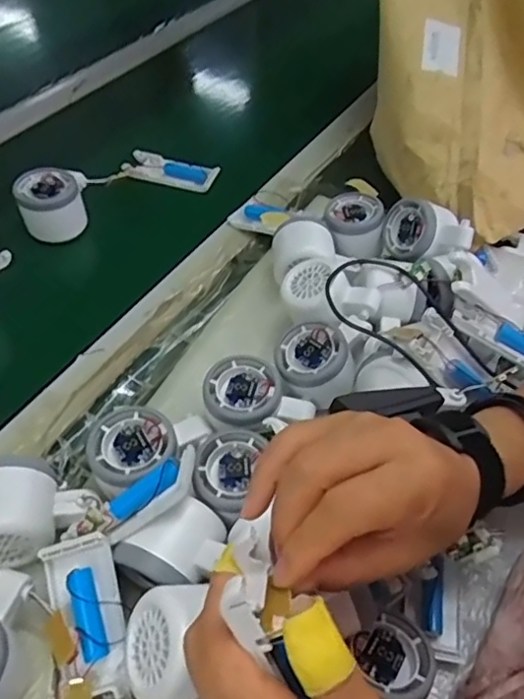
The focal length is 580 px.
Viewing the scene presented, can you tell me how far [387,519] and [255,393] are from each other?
21.1cm

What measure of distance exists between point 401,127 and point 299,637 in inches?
20.06

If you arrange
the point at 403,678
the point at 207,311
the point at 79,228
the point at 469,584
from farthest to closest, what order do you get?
the point at 79,228 > the point at 207,311 > the point at 469,584 > the point at 403,678

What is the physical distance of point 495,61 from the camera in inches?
23.06

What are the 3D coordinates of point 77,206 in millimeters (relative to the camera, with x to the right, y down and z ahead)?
(-182, -144, 603)

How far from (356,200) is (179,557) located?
37.3 centimetres

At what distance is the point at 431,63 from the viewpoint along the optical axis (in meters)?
0.575

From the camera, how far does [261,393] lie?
0.435 m

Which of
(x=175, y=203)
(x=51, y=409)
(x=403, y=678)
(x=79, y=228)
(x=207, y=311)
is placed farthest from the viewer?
(x=175, y=203)

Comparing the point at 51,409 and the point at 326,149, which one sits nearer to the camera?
the point at 51,409

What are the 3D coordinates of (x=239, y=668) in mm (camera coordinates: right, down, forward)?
(-7, 120, 219)

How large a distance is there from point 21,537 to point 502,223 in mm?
505

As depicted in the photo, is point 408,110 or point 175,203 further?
point 175,203

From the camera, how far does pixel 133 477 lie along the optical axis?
0.393 meters

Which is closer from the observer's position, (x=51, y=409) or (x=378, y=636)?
(x=378, y=636)

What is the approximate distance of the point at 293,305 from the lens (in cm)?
48.4

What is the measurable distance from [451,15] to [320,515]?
22.23 inches

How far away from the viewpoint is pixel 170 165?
680 millimetres

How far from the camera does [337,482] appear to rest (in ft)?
0.792

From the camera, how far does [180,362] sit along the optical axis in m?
0.510

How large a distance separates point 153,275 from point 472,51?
1.383 ft

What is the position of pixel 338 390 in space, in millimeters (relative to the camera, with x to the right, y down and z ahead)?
(63, 33, 463)

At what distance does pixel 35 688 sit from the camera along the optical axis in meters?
0.347
